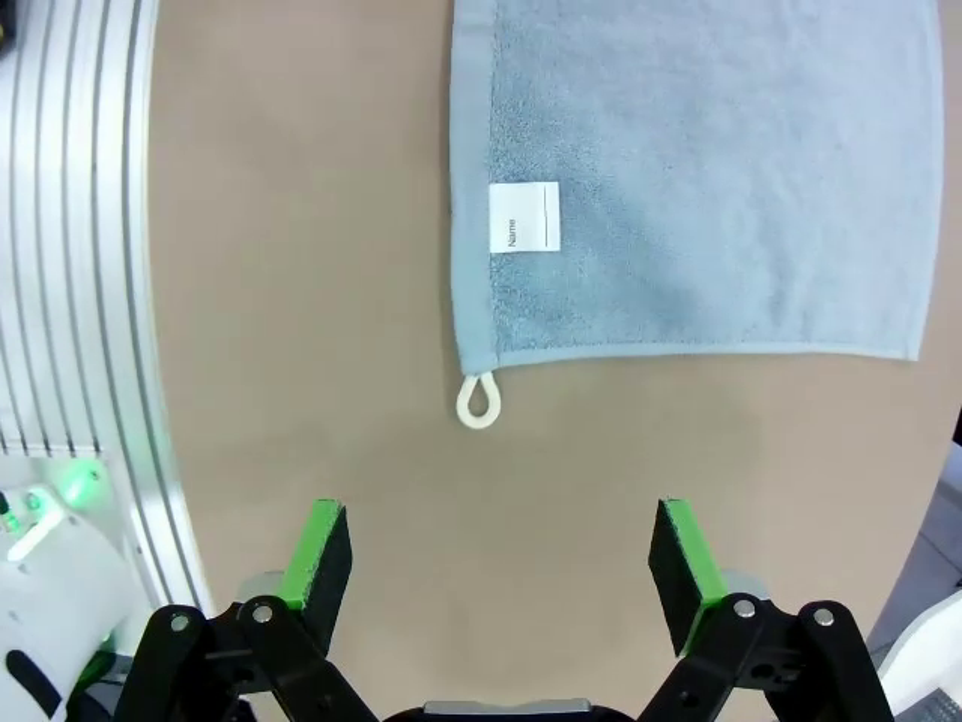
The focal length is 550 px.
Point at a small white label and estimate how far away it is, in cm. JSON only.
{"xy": [522, 209], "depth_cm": 24.4}
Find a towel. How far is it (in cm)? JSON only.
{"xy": [740, 154], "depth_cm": 25.1}
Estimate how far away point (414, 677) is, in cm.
32.5
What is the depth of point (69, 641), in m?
0.309
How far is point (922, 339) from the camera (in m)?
0.312
